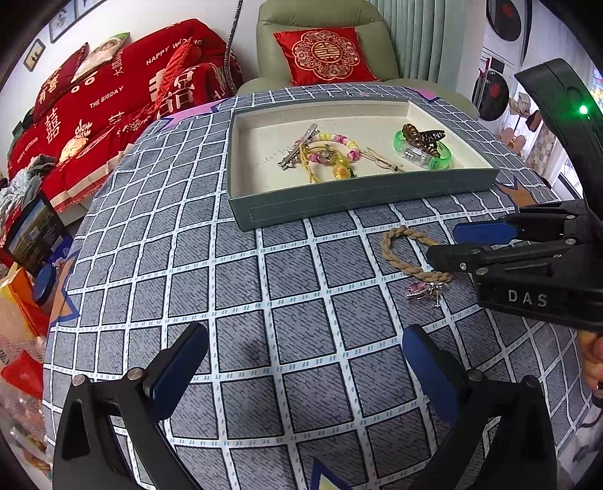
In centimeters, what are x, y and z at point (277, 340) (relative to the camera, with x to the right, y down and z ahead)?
(-1.7, 5.0, 13.5)

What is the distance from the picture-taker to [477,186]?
0.20 m

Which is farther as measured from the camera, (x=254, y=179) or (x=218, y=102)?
(x=218, y=102)

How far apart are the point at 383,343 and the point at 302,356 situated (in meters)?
0.05

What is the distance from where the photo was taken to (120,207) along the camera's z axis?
0.23 meters

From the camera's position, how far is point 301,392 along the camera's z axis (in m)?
0.12

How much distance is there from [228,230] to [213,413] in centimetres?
14.0

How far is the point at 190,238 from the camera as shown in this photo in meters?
0.18

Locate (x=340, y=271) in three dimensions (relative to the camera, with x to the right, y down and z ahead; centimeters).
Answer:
(2.5, 0.9, 16.0)

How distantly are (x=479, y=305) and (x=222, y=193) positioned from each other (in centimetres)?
22.9

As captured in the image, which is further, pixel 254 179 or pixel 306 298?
pixel 254 179

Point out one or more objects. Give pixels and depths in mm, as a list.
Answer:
- tray (358,199): 183 mm

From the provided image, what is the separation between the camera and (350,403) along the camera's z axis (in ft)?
0.36

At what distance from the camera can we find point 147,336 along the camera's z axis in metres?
0.14

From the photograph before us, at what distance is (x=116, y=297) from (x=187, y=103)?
86.3 cm

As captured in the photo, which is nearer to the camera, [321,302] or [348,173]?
[321,302]

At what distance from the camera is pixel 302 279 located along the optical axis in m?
0.16

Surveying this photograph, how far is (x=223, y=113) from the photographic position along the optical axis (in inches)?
13.88
